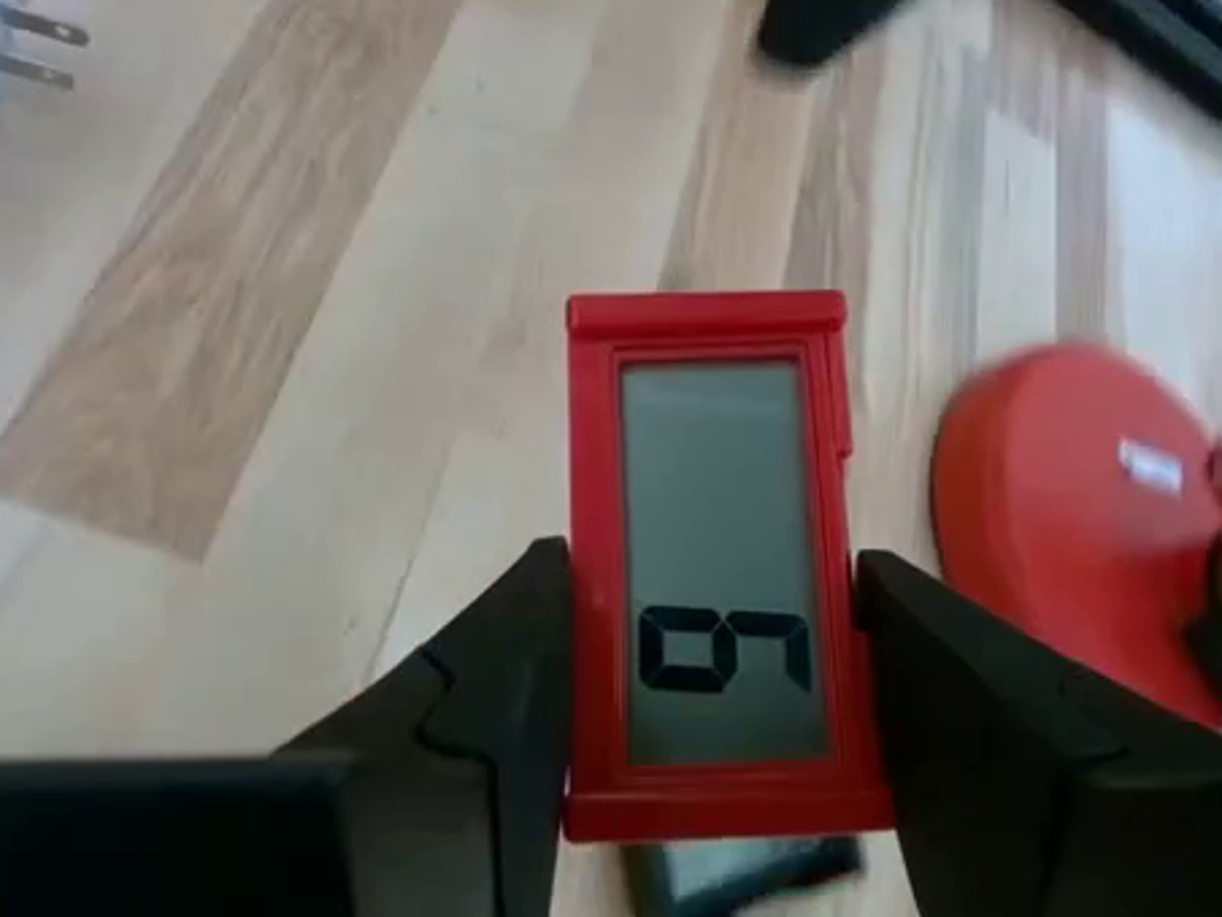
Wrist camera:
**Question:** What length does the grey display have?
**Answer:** Best guess, 4.4cm.

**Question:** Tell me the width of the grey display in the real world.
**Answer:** roughly 2.0cm

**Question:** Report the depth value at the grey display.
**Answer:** Its depth is about 9.1cm.

